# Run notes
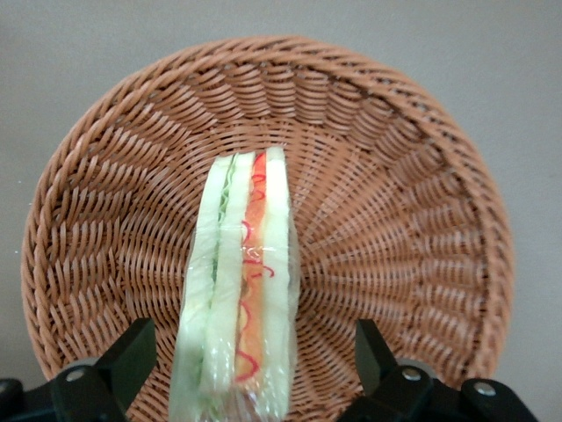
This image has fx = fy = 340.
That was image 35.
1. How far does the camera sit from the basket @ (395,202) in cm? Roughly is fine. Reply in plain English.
24 cm, roughly.
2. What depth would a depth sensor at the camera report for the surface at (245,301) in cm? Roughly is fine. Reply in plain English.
Close to 15 cm.
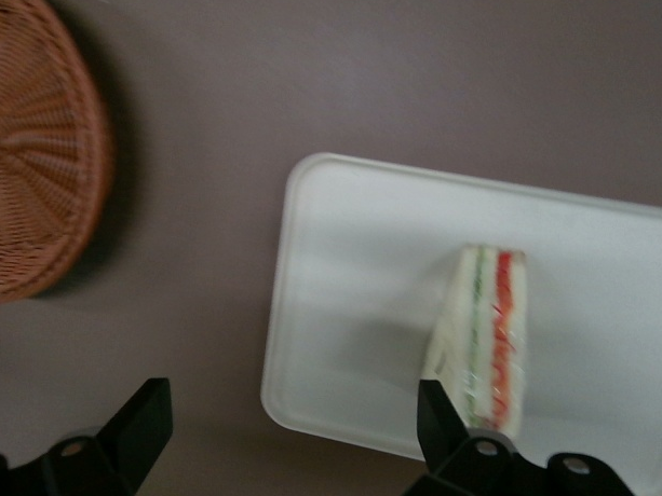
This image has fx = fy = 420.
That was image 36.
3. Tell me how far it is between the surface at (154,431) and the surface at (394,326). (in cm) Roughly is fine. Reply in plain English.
~27 cm
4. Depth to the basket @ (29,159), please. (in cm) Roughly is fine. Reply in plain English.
It's about 38 cm away.
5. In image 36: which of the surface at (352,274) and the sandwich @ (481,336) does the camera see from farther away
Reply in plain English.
The surface at (352,274), I'd say.
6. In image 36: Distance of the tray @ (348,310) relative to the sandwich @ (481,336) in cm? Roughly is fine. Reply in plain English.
~12 cm
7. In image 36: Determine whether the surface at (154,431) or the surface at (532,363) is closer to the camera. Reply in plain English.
The surface at (154,431) is the nearer one.
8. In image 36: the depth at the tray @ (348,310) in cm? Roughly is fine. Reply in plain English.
38 cm or so.
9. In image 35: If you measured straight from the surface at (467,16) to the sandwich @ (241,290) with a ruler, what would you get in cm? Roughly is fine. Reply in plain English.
Around 24 cm, point to point.
